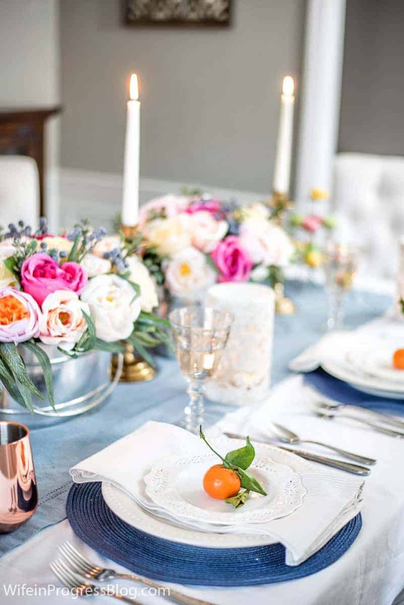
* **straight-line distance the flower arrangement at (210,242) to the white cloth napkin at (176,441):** 61 cm
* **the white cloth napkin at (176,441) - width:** 23 cm
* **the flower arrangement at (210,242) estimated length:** 29 cm
